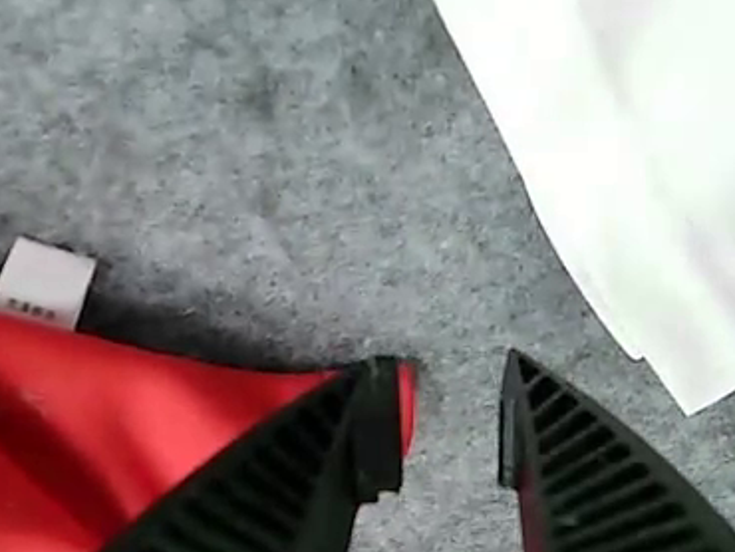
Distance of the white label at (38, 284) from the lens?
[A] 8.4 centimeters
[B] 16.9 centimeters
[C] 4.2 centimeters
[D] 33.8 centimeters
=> [B] 16.9 centimeters
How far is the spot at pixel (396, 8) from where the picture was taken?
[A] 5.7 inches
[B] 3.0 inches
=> [A] 5.7 inches
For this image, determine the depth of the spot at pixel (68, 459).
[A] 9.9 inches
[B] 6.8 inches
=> [B] 6.8 inches
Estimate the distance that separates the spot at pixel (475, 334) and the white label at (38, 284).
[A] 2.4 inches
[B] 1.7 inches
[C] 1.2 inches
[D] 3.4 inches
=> [D] 3.4 inches
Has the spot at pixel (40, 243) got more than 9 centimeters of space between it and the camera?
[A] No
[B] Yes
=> [B] Yes
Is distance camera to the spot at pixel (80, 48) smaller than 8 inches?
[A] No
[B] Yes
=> [B] Yes
